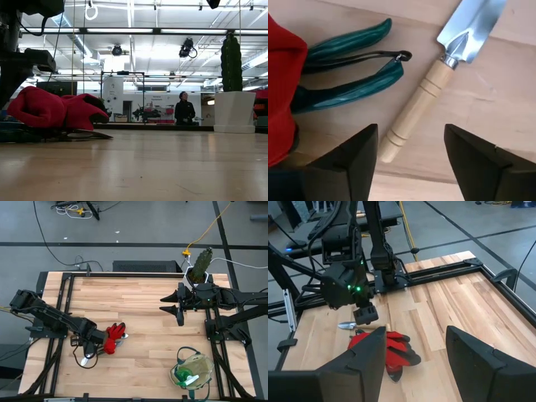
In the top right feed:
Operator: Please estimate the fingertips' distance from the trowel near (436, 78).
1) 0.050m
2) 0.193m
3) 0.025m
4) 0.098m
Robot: 1
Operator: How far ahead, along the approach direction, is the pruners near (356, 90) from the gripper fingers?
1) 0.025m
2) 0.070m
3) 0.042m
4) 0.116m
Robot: 1
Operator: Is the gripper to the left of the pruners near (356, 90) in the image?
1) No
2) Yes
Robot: 1
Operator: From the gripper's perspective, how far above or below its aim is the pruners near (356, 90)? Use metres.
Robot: 0.020m up
